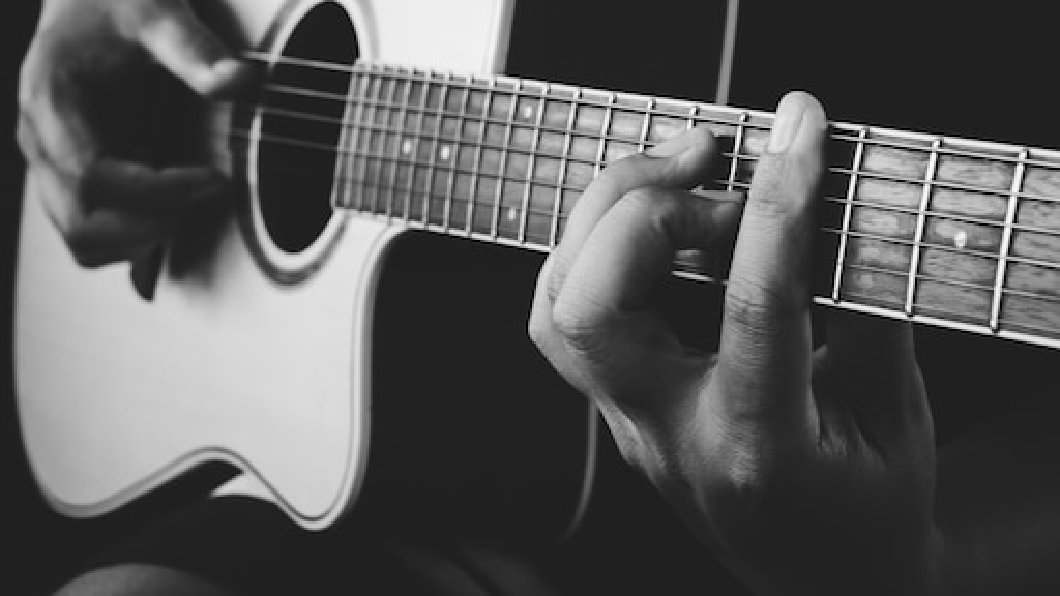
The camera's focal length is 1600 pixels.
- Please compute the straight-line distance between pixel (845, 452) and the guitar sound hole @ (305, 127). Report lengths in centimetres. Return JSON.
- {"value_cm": 26.3}
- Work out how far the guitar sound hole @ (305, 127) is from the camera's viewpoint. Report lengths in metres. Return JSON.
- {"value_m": 0.619}
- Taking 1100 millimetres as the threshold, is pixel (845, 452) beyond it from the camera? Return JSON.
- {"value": false}
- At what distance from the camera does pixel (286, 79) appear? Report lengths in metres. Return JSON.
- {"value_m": 0.621}
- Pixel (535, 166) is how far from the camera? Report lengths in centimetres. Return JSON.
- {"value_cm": 49.8}
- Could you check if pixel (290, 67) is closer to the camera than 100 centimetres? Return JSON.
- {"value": true}
